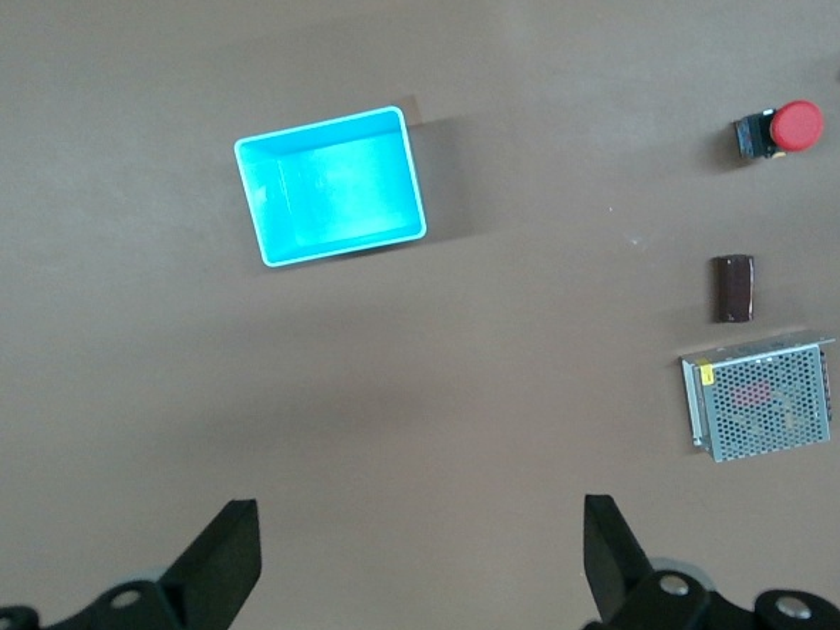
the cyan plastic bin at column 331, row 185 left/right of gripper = left
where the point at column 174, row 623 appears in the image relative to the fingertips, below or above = below
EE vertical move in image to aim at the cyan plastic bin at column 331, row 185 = up
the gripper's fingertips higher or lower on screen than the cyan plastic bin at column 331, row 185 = lower
